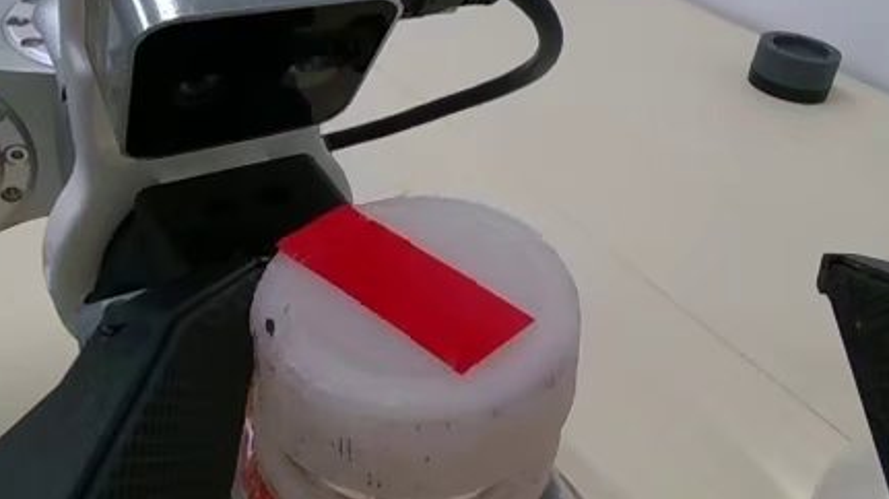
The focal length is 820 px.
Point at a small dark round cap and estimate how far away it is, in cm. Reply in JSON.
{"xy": [795, 69], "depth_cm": 60.0}
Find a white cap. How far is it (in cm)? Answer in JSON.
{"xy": [409, 460], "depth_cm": 8.8}
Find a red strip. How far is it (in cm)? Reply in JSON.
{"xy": [419, 295], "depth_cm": 9.8}
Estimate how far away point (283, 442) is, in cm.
9.4
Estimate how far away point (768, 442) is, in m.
0.321
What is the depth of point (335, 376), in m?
0.088
